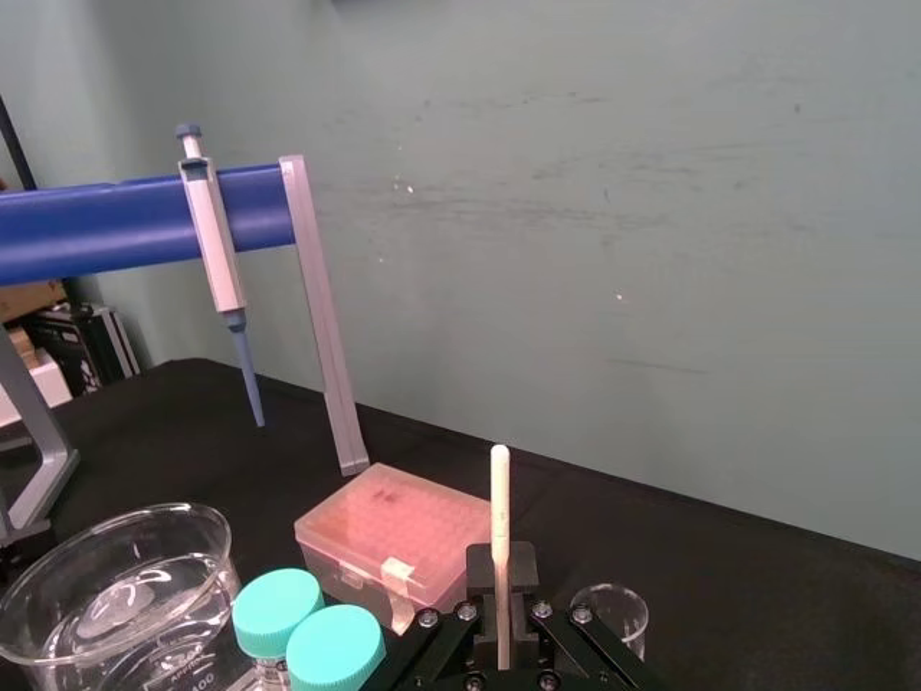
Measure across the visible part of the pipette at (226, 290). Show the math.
Real size ≈ 24.7 cm
Edges: (185, 123), (261, 427)
Apparent size = √((261 − 185)² + (427 − 123)²) = 313 px
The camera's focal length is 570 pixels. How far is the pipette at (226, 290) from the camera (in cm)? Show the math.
Distance from the camera = focal length × real size / apparent size = 570 × 24.7 / 313 = 45.0 cm
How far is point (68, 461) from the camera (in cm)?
55.5
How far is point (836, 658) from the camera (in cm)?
30.8
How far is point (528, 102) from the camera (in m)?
0.686
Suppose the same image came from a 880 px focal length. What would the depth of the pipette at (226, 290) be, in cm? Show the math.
Distance from the camera = focal length × real size / apparent size = 880 × 24.7 / 313 = 69.4 cm
